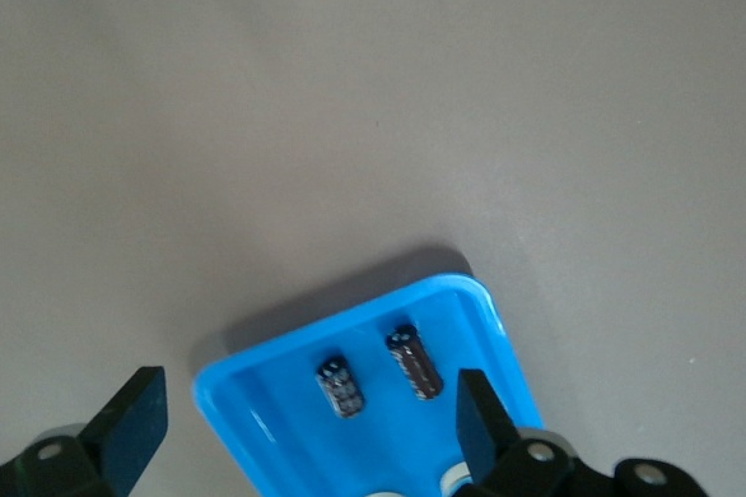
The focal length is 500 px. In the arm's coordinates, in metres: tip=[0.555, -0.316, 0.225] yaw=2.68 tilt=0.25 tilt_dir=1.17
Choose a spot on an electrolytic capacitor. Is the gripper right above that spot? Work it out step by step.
Electrolytic capacitor: pixel (405, 345)
Spot straight below the gripper: (323, 187)
Gap right in the image ≈ 0.063 m
Gap up in the image ≈ -0.128 m
Image right, in the arm's axes = (cos(yaw), sin(yaw)) = (cos(2.68), sin(2.68)) = (-0.895, 0.445)
Image up, in the arm's axes = (-sin(yaw), cos(yaw)) = (-0.445, -0.895)
Move = gap right · image right + gap up · image up = 0.063 · (-0.895, 0.445) + (-0.128) · (-0.445, -0.895) = (0.001, 0.143) m
New position = tip + move = (0.555, -0.316) + (0.001, 0.143) = (0.556, -0.173) m
Length of the move = √(0.001² + 0.143²) = 0.143 m
Lined up (within 0.02 m)? 0.143 ≥ 0.02, so no
